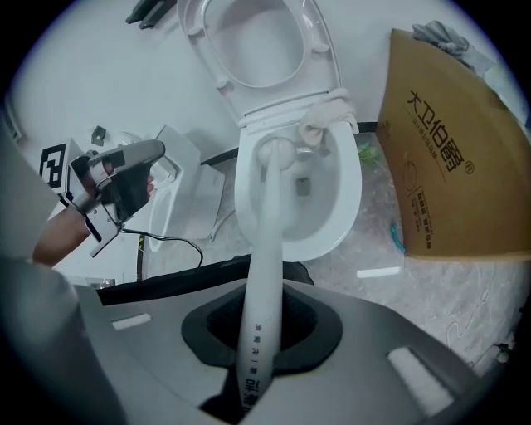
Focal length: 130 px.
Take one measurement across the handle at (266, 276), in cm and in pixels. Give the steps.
Actual size: about 2.6 cm
Opposite edges: (248, 274), (282, 278)
Size in the image = sqrt((282 - 248)^2 + (278 - 274)^2) = 34 px
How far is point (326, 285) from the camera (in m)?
0.560
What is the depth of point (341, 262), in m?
0.561
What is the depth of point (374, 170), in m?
0.579
